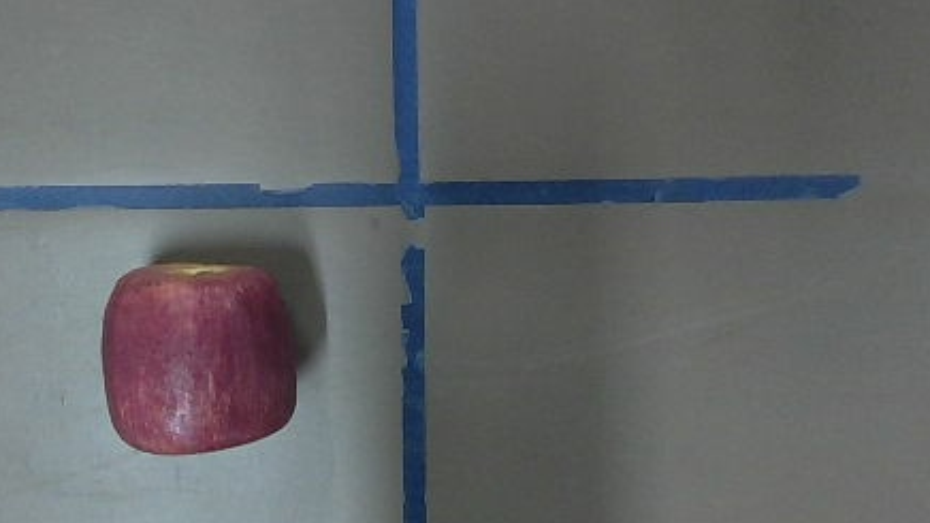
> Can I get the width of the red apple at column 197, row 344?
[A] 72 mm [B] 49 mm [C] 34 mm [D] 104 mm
A
